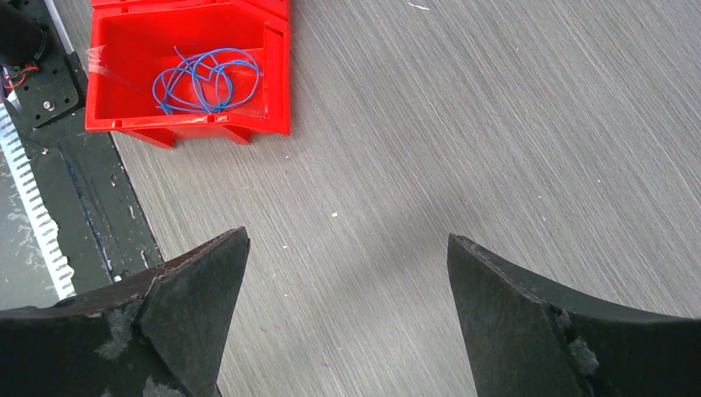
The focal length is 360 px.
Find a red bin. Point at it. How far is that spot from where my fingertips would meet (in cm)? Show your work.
Where the fingertips would meet: pixel (345, 240), depth ≈ 14.9 cm
Red bin: pixel (140, 26), depth ≈ 34.2 cm
Forward = object depth − fingertip depth = 34.2 − 14.9 = 19.3 cm
Right of the fingertips ≈ -20.2 cm
Down from the fingertips ≈ -18.4 cm
Straight-line distance = √(forward² + right² + down²) = √(19.3² + (-20.2)² + (-18.4)²) = 33.5 cm
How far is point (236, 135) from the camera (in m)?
0.35
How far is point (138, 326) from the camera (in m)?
0.07
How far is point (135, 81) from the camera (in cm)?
37.3
